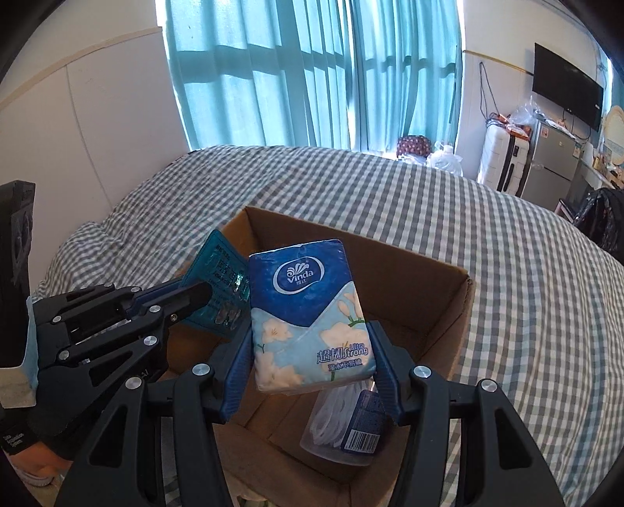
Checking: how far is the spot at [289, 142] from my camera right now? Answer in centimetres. 121.8 centimetres
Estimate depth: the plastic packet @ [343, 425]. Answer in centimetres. 14.3 centimetres
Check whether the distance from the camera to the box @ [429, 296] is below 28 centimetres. yes
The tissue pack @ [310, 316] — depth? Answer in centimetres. 10.4 centimetres
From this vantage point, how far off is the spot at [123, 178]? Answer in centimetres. 50.2 centimetres
